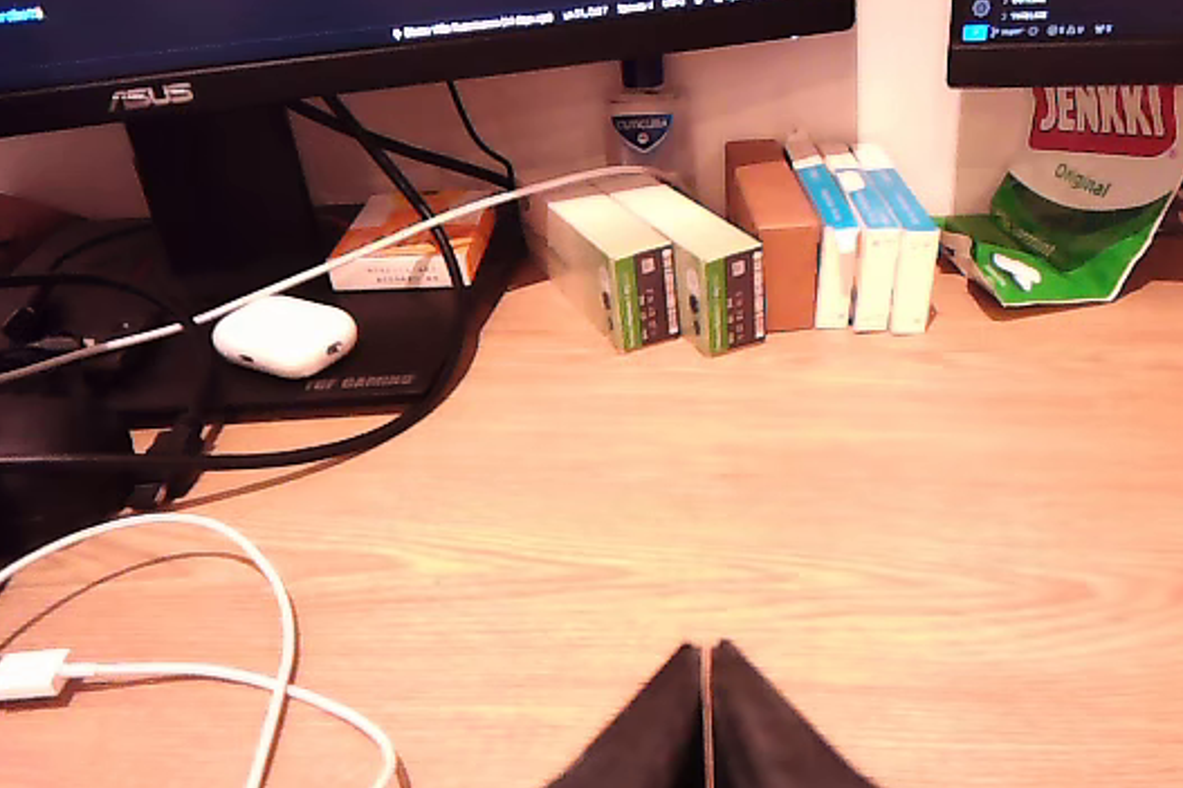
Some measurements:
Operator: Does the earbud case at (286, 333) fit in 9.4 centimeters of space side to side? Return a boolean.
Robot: True
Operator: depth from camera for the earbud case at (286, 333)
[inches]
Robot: 18.1
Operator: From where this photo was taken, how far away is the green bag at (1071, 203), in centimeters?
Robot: 53.7
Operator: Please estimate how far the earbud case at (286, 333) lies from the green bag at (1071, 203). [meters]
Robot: 0.399
